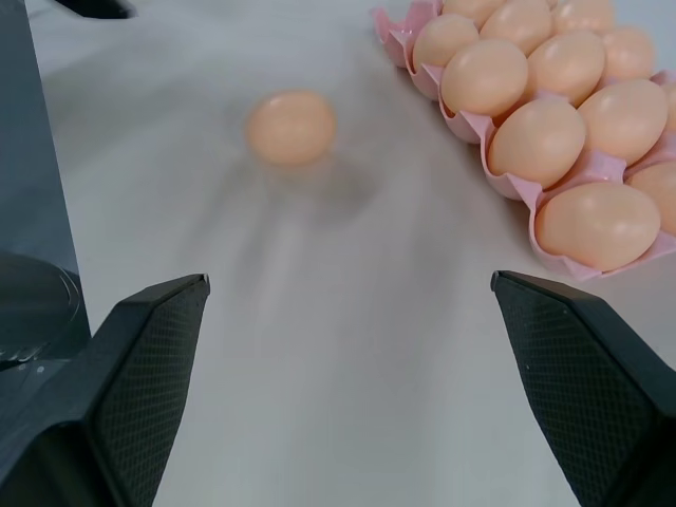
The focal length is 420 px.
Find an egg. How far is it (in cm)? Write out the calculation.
Location: (293, 127)
Edges: (246, 128), (335, 128)
Size in the image = 335 - 246 = 89 px
Physical size: about 4.9 cm
Depth = focal length * physical size / size in the image = 420 * 4.9 / 89 = 23.1 cm
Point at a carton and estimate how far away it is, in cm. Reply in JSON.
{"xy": [592, 170], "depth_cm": 20.1}
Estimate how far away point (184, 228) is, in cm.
22.1
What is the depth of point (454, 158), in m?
0.253
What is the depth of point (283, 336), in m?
0.185
